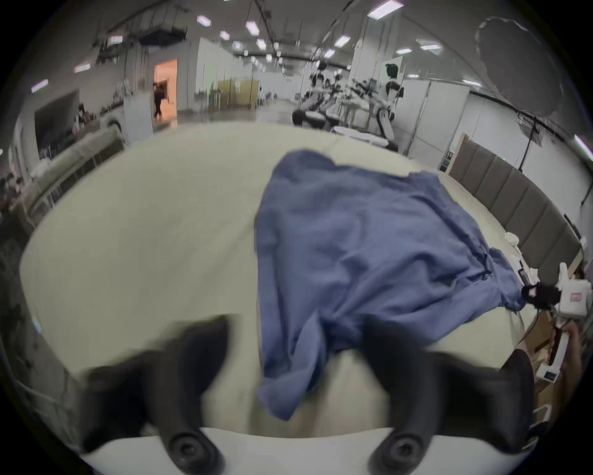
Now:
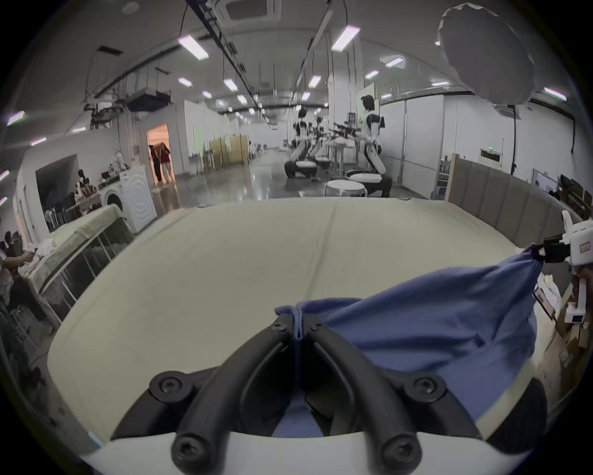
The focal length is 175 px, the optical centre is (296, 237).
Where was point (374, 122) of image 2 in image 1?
[393, 89]
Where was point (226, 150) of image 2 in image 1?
[235, 92]
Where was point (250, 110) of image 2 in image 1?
[267, 57]
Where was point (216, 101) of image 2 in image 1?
[233, 43]
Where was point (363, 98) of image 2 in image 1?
[388, 65]
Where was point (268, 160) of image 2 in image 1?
[276, 108]
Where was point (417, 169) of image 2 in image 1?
[425, 147]
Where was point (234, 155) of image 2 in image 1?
[242, 98]
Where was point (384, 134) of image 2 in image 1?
[400, 106]
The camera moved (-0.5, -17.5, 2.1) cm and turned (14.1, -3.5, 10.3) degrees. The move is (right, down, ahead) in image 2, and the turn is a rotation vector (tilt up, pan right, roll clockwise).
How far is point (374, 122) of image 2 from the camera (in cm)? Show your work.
Match in image 1: (393, 89)
Lens distortion: too large to triangulate
Depth by eye ≈ 189.5 cm
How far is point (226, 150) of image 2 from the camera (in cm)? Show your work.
Match in image 1: (235, 92)
Lens distortion: too large to triangulate
Depth by eye ≈ 643.3 cm
